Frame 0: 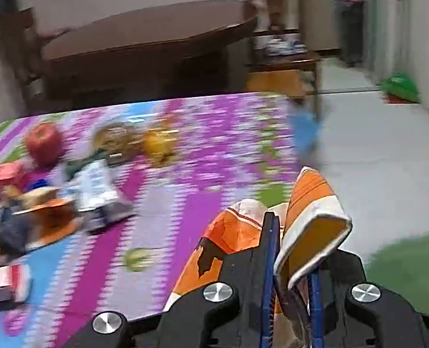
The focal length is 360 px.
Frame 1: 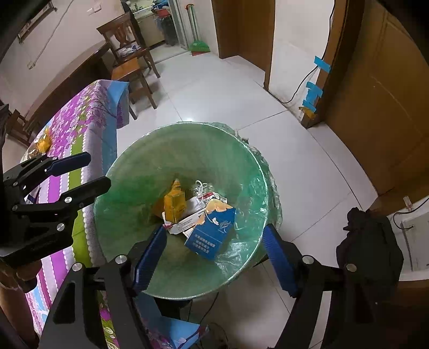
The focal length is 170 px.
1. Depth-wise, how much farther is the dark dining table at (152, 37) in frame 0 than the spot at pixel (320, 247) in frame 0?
1.28 m
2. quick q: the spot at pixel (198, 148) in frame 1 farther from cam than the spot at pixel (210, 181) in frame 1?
no
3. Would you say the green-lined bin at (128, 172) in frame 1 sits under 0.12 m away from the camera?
no
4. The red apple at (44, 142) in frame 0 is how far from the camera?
0.58 m
